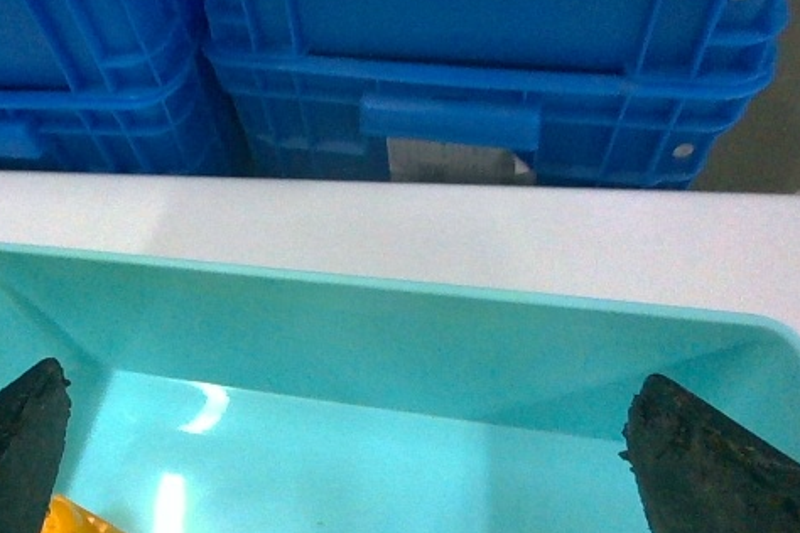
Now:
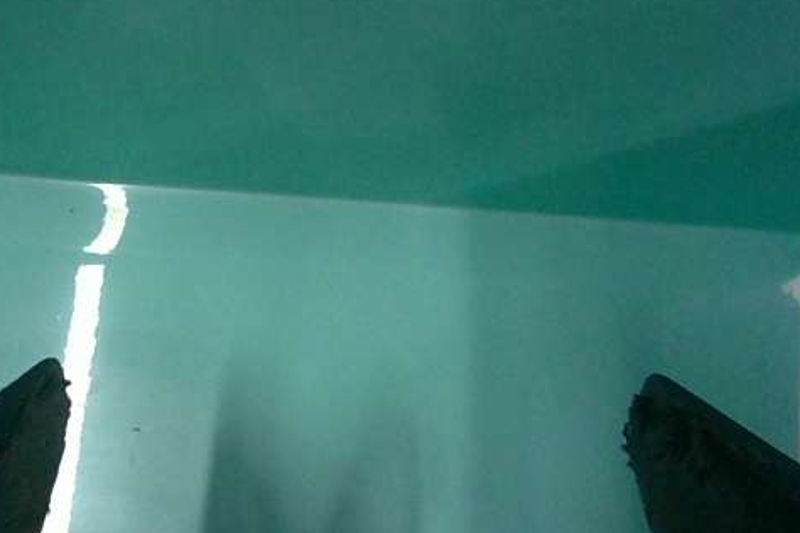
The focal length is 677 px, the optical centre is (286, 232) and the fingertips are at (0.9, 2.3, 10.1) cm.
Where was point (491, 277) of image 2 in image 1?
[498, 458]
